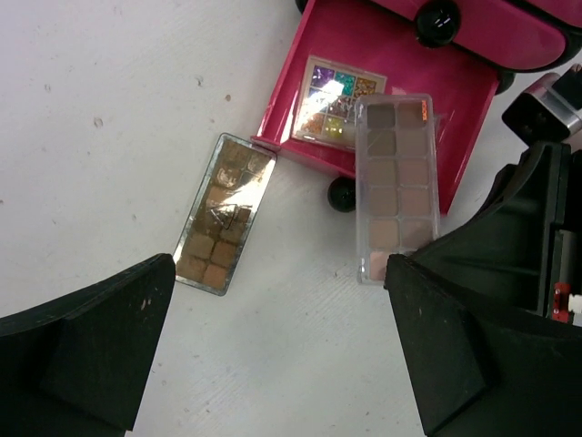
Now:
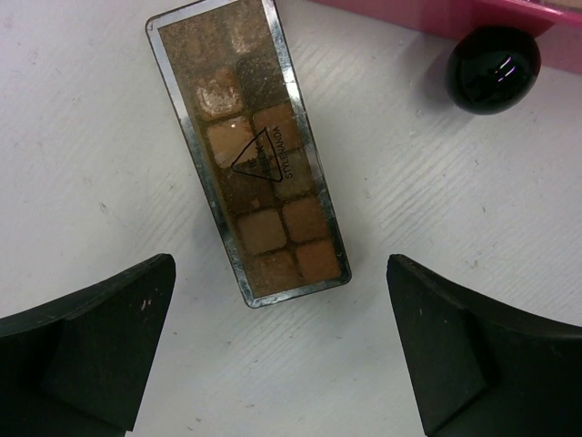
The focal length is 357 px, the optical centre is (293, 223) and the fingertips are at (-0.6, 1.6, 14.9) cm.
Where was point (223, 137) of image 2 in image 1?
[216, 194]
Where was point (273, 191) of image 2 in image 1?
[219, 231]
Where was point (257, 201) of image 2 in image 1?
[209, 231]
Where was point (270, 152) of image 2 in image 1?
[231, 215]
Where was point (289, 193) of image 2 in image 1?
[225, 237]
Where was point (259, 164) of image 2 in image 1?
[223, 216]
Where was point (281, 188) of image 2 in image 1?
[224, 233]
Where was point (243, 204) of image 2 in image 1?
[202, 227]
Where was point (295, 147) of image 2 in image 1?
[243, 220]
